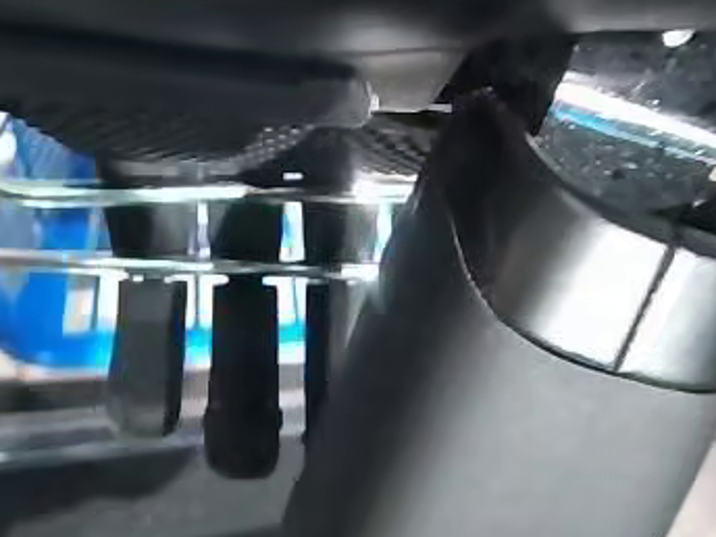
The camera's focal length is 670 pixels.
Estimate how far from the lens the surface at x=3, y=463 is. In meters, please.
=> Approximately 0.603 meters.
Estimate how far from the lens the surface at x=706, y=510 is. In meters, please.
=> Approximately 0.953 meters.
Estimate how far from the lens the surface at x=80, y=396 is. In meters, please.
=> Approximately 0.718 meters.
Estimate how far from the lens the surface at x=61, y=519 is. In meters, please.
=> Approximately 0.653 meters.
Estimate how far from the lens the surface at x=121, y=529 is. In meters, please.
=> Approximately 0.692 meters.
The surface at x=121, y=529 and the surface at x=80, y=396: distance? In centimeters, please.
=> Approximately 15.2 centimeters.
